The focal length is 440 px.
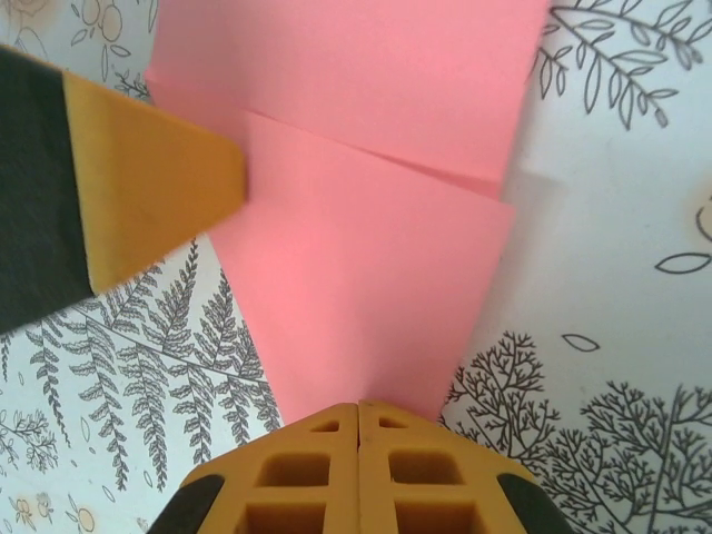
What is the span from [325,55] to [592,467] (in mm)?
93

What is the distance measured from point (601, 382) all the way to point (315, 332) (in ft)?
0.185

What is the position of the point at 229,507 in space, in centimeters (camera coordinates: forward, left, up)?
(5.7, 1.7, -3.2)

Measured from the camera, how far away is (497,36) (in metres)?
0.075

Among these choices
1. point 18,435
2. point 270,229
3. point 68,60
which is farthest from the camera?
point 18,435

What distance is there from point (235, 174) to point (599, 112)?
0.237 feet

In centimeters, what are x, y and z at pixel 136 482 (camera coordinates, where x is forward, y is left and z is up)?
(13.6, 6.9, -6.8)

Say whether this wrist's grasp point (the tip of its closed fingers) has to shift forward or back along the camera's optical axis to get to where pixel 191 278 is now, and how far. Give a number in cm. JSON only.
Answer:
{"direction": "forward", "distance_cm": 2.3}

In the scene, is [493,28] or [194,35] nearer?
[493,28]

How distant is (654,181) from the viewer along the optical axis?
0.222 feet

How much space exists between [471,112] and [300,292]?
5.1 cm

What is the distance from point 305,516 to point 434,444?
24 millimetres

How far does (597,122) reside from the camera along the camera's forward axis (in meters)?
0.070

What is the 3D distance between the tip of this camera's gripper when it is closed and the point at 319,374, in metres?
0.014

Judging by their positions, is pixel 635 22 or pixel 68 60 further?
pixel 68 60

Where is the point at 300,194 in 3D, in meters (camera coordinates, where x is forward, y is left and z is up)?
(0.096, 0.012, 0.016)

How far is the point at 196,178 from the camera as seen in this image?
0.290ft

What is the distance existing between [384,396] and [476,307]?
0.028 m

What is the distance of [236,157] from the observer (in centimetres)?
9.8

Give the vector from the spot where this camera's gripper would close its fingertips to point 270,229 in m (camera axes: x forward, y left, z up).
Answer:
(0.007, 0.020, 0.042)

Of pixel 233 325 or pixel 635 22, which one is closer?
pixel 635 22

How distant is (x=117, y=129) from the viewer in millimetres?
72

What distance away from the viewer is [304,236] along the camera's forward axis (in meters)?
0.097

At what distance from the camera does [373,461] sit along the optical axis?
0.222 feet

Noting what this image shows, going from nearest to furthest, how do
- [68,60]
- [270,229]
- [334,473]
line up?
[334,473], [270,229], [68,60]

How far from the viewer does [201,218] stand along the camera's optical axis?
92mm

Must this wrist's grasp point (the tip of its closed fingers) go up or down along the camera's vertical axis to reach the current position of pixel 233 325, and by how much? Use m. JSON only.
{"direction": "up", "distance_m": 0.019}
